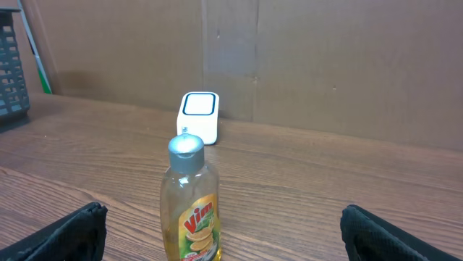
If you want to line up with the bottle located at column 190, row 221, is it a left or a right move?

The bottle located at column 190, row 221? left.

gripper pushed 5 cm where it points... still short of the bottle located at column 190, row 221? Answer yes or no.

Yes

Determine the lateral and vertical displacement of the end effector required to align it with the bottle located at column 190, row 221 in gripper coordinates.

The gripper should go 3.7 cm to the left and 9.9 cm down.

